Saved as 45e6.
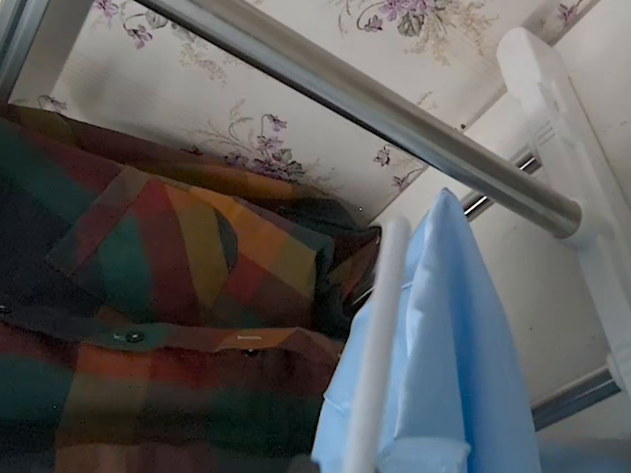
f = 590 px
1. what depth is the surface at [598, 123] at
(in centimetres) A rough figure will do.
Estimated at 43 centimetres.
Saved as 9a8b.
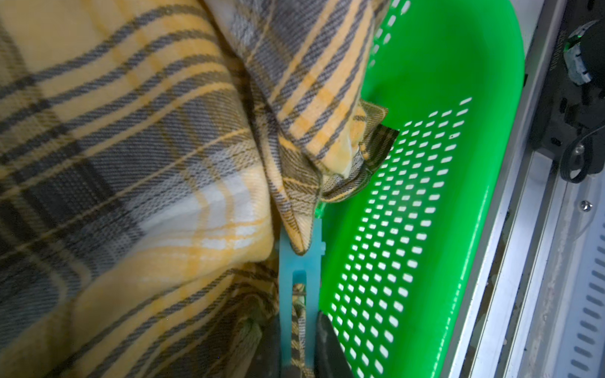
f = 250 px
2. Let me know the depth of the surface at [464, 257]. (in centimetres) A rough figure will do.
Somewhere near 12 centimetres.
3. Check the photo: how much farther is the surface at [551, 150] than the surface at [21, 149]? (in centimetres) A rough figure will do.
Looks like 17 centimetres.
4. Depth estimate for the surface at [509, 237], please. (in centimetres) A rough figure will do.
Somewhere near 23 centimetres.
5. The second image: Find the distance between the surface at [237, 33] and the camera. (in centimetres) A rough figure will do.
It's about 7 centimetres away.
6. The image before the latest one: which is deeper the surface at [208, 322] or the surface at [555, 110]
The surface at [208, 322] is further.
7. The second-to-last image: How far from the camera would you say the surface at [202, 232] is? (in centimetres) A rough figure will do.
Looks like 52 centimetres.
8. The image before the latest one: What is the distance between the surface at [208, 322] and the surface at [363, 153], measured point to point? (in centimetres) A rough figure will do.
Around 23 centimetres.
